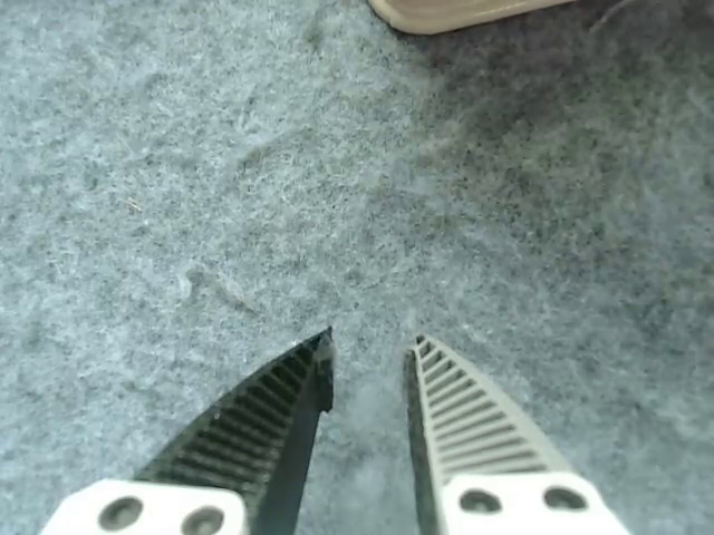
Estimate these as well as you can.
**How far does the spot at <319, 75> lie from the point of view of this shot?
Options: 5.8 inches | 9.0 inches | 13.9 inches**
5.8 inches

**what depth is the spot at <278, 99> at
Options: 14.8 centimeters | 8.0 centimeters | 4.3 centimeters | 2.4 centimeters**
14.8 centimeters

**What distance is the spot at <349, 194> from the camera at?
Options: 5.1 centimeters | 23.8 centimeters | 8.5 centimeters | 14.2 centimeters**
14.2 centimeters

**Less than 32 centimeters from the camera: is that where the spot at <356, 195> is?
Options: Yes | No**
Yes

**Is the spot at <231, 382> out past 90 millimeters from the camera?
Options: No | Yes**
Yes

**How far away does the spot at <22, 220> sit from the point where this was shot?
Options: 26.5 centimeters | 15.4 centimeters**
15.4 centimeters

